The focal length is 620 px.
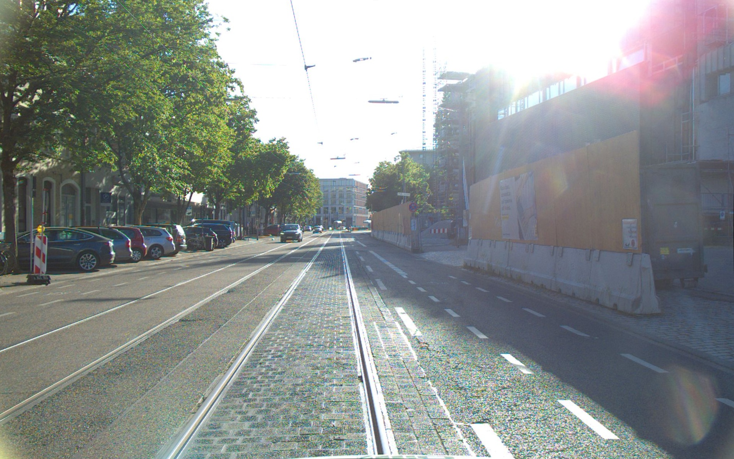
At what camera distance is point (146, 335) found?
28.6ft

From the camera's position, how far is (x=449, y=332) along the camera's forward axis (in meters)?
8.62

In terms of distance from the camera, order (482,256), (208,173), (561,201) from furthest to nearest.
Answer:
1. (208,173)
2. (482,256)
3. (561,201)

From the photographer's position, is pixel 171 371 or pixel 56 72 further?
pixel 56 72

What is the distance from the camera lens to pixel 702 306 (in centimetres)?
1087

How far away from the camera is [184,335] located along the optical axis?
8.54 metres

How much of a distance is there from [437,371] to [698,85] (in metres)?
40.5

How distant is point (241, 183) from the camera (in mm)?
56348

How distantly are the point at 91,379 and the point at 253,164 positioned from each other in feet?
142

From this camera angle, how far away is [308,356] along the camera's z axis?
715 centimetres

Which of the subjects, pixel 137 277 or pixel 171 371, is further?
pixel 137 277

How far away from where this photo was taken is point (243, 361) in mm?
7041

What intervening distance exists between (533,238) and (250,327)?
962cm

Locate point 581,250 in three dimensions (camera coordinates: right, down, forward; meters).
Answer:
(4.44, 0.50, 13.11)

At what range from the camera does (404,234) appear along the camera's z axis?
1723 inches

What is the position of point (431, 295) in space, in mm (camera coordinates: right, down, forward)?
(1247, 1395, 13075)

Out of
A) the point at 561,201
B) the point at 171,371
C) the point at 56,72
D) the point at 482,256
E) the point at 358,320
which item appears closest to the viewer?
the point at 171,371

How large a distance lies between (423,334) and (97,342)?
4.40 meters

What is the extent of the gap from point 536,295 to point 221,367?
8.45 meters

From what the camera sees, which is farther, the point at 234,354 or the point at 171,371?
the point at 234,354

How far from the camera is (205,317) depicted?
10.3 meters

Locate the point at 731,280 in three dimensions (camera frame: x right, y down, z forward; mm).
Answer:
(8115, 1174, 13957)

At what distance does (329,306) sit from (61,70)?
12.8m
